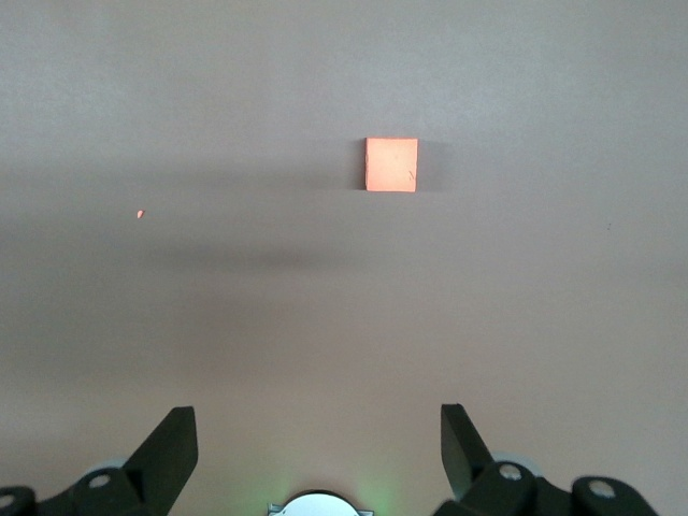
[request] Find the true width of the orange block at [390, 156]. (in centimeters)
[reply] about 6.0 centimeters
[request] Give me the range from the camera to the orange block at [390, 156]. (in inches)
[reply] about 19.5 inches
